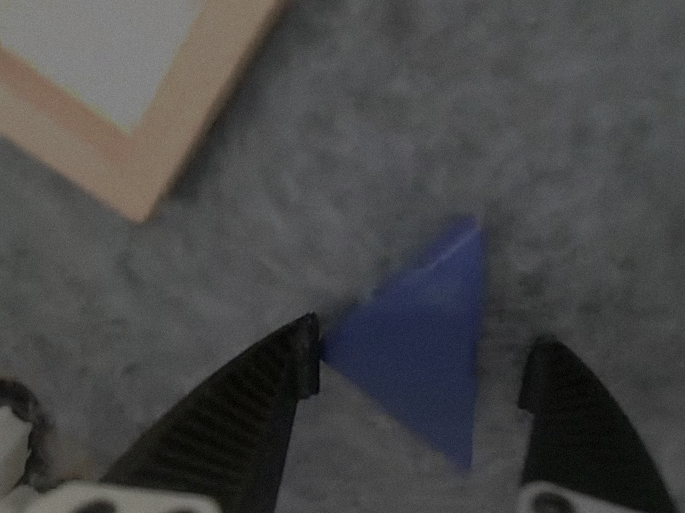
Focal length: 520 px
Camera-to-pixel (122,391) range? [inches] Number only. 5.5
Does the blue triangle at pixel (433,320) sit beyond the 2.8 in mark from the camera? Yes
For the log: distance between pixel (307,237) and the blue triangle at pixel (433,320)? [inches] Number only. 1.2
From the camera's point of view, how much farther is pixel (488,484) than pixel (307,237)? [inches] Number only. 1.3
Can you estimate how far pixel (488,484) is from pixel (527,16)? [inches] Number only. 4.5
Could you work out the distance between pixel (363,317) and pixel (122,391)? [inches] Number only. 2.9
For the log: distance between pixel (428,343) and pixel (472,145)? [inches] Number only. 1.6
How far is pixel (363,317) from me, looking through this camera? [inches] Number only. 4.2
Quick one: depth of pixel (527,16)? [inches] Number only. 3.1
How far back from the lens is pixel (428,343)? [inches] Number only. 4.2
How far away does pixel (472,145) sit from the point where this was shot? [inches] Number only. 3.6
